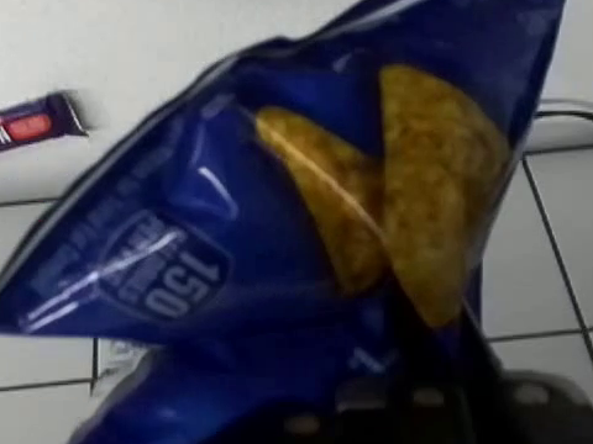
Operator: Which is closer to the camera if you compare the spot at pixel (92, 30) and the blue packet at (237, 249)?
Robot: Comparing how far the spot at pixel (92, 30) and the blue packet at (237, 249) are from the camera, the nearer is the blue packet at (237, 249).
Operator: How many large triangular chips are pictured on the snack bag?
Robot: There are two large triangular chips pictured on the bag.
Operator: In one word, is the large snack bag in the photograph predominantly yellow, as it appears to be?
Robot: Blue.
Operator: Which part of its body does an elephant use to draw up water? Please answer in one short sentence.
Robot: An elephant draws up water with its trunk.
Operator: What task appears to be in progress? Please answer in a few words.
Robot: Handling a packaged snack with a gripper.
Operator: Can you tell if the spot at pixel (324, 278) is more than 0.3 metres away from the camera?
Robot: No.
